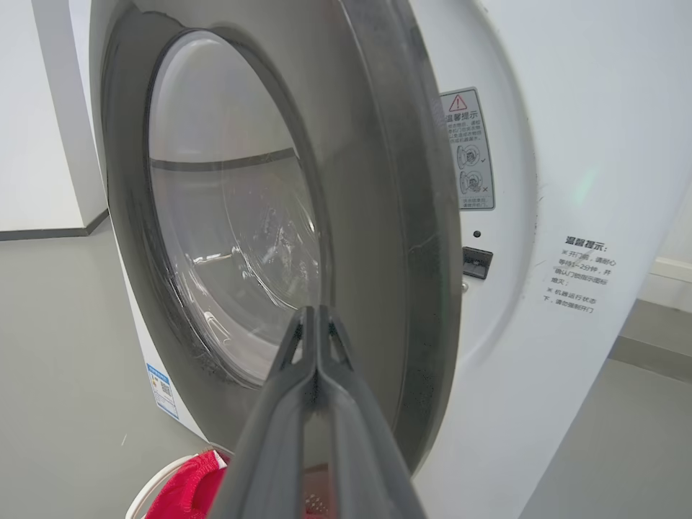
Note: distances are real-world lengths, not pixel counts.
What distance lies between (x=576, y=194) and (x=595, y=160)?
0.85 inches

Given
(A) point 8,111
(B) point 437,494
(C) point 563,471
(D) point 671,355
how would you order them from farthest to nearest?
(A) point 8,111 → (D) point 671,355 → (C) point 563,471 → (B) point 437,494

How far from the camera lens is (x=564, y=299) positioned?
265 mm

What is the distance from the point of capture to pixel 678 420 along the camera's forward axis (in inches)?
29.95

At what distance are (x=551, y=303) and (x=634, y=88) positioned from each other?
0.137 m

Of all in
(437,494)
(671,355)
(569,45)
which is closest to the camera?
(569,45)

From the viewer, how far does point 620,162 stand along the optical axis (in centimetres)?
22.1

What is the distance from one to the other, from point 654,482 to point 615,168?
0.707 meters

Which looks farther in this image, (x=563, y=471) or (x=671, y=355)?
(x=671, y=355)

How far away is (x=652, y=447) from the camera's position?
0.692 meters

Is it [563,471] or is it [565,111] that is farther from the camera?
[563,471]

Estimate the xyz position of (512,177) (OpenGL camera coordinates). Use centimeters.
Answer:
(10.9, 5.4, -25.4)

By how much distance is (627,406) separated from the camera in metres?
0.790

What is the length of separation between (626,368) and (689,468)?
11.26 inches

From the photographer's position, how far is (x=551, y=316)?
10.63 inches

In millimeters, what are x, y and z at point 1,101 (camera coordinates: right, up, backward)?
(-1228, 571, -1134)

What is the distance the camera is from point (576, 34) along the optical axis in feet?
0.702

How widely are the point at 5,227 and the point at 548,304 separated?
72.18 inches

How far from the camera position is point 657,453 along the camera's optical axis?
0.684m

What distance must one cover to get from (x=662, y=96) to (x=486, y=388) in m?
0.228

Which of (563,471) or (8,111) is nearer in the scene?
(563,471)

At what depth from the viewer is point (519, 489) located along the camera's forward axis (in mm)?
321

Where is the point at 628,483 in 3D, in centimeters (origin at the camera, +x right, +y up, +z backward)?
(49.1, -38.8, -62.1)
